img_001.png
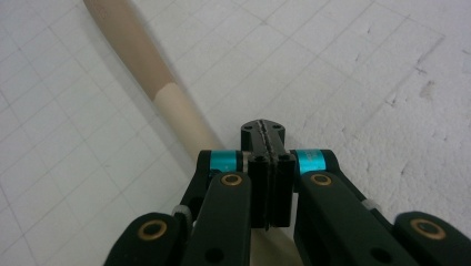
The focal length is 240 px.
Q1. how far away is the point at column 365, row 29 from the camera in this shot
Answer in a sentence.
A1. The depth of the point at column 365, row 29 is 0.128 m.

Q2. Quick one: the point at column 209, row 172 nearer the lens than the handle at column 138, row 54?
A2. Yes.

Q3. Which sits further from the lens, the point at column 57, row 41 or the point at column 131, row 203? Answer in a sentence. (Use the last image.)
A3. Seen from the camera, of the point at column 131, row 203 and the point at column 57, row 41 the further one is the point at column 57, row 41.

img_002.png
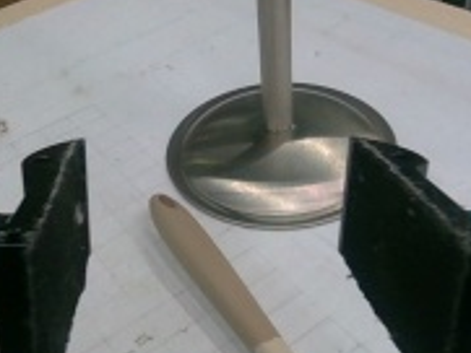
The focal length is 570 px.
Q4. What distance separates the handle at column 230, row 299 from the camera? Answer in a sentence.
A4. The handle at column 230, row 299 is at a depth of 0.279 m.

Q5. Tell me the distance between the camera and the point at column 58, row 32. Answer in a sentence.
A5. From the lens, the point at column 58, row 32 is about 0.543 m away.

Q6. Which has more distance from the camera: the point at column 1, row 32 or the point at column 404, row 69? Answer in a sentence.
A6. Ranking the point at column 404, row 69 and the point at column 1, row 32 by depth, the farther comes out as the point at column 1, row 32.

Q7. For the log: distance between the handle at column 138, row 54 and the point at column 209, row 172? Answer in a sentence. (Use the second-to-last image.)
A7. Going straight from the handle at column 138, row 54 to the point at column 209, row 172 covers 0.093 m.

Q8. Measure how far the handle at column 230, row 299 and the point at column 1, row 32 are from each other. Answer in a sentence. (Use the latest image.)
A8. The distance of the handle at column 230, row 299 from the point at column 1, row 32 is about 0.426 m.

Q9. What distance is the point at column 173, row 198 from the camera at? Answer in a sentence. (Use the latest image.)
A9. The camera sees the point at column 173, row 198 at a depth of 0.331 m.

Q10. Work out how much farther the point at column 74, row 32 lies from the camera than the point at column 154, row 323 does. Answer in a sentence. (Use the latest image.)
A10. Behind the point at column 154, row 323, at a greater camera distance, sits the point at column 74, row 32, by 0.253 m.

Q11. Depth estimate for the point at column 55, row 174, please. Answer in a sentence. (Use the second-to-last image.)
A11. The point at column 55, row 174 appears at a camera distance of 0.125 m.

